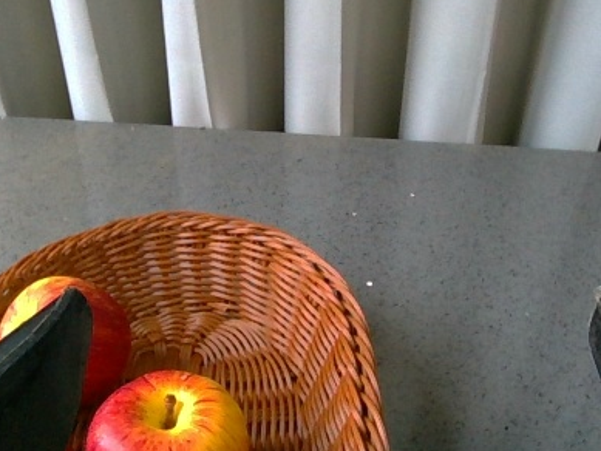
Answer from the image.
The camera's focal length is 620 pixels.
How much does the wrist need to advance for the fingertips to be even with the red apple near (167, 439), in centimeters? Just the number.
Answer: 9.4
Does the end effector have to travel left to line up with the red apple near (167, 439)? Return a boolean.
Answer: True
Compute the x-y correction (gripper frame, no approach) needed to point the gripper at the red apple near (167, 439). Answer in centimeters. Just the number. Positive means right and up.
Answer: (-5.5, -15.5)
